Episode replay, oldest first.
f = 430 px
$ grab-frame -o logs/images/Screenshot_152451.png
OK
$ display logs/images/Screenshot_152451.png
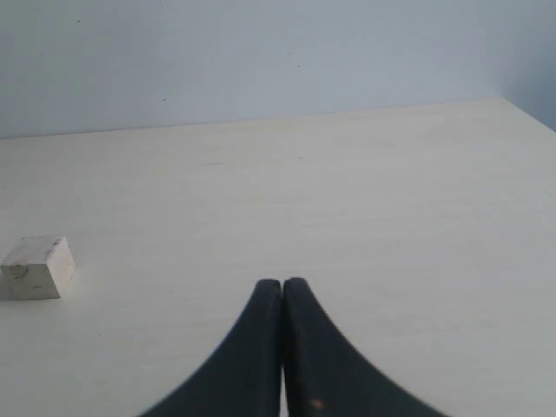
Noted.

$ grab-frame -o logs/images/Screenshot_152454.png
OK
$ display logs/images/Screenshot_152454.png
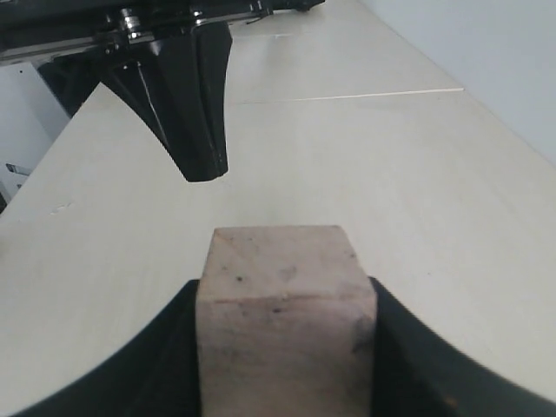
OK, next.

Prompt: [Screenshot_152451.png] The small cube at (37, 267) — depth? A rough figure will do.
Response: I'd estimate 0.36m.

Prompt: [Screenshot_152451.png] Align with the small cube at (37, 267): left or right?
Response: It's left for the small cube at (37, 267).

